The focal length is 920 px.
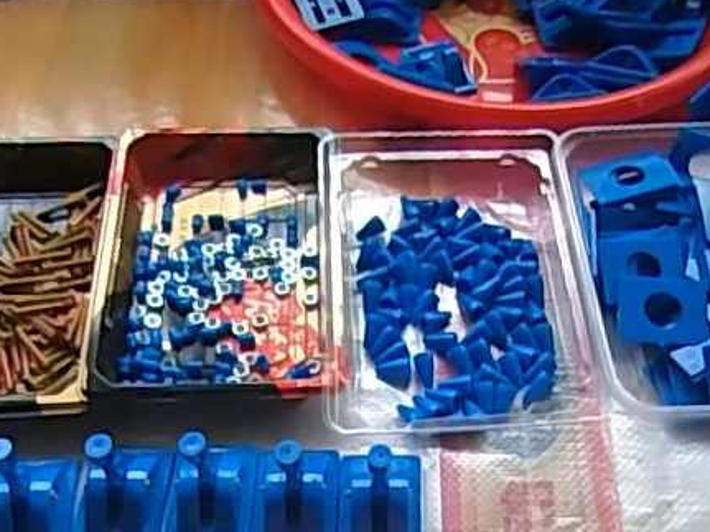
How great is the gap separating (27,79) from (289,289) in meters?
0.224

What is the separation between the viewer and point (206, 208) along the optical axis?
0.487 metres

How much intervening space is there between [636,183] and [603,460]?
145mm

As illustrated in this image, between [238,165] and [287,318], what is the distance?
0.102 meters

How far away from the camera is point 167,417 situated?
1.317 ft

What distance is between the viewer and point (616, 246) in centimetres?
42.6

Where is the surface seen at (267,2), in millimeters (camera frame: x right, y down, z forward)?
(-48, -148, 549)

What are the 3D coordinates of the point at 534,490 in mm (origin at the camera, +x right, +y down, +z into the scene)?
(76, 95, 378)

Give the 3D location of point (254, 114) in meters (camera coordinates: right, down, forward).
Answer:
(-0.056, -0.086, 0.548)

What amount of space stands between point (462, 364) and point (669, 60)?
23.6 cm

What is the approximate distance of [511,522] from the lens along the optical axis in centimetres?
36.8

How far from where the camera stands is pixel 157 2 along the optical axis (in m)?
0.613

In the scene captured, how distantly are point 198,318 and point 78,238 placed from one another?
0.081 meters

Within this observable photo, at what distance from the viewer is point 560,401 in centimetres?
40.6

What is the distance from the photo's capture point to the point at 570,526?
0.366 m

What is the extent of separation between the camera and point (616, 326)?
414 mm

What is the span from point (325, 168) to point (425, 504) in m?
0.176

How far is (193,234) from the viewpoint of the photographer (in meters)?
0.475
